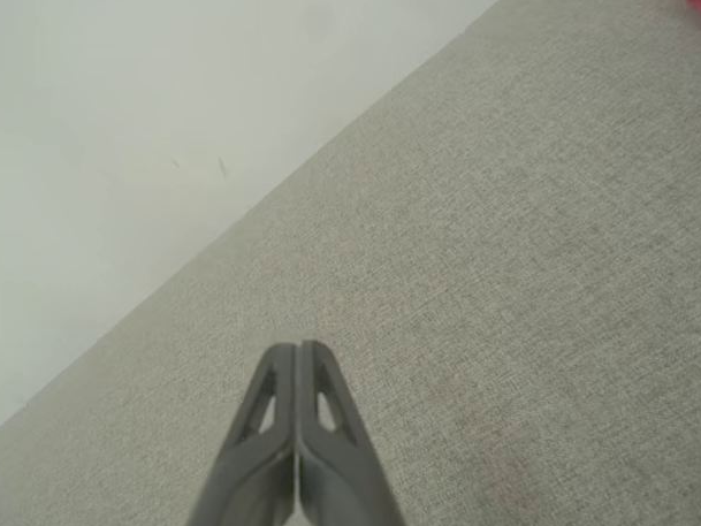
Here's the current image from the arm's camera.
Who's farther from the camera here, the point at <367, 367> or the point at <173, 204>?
The point at <173, 204>.
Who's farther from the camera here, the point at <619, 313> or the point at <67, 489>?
The point at <67, 489>.
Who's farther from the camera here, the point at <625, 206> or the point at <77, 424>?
The point at <77, 424>.
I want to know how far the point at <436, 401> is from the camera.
~19.0 cm.
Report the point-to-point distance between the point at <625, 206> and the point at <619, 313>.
~4.4 cm.
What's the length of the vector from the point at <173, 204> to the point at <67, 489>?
~39.2 cm.
